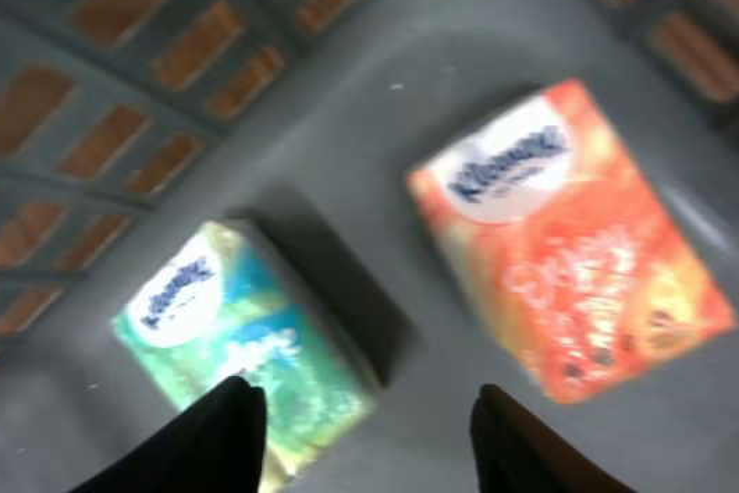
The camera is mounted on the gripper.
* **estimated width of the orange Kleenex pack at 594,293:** 5.2cm
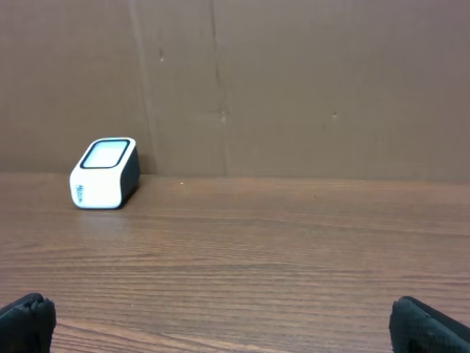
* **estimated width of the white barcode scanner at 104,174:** 11.1cm
